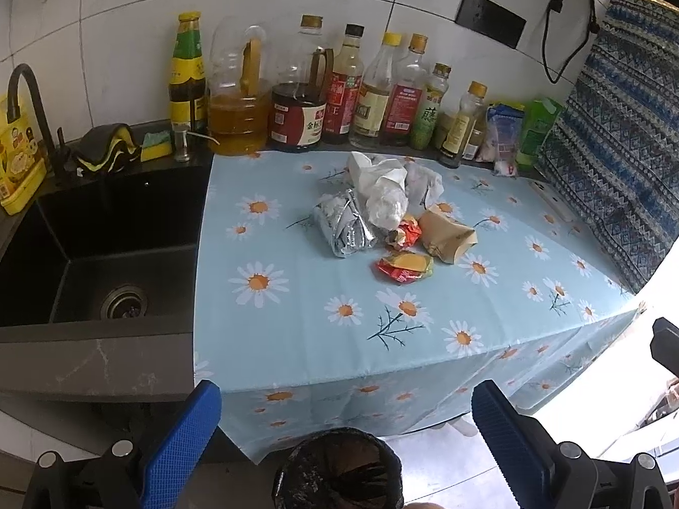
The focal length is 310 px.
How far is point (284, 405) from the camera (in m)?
0.336
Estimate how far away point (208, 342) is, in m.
0.289
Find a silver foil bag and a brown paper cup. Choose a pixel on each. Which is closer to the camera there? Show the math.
Silver foil bag: pixel (345, 227), depth ≈ 35.9 cm
Brown paper cup: pixel (446, 240), depth ≈ 40.1 cm
Depths: 35.9 < 40.1
Closer: silver foil bag
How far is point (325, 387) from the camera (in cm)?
30.9
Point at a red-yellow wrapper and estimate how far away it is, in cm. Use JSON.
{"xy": [406, 268], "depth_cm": 37.4}
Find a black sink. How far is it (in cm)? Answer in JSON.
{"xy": [89, 258], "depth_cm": 51.2}
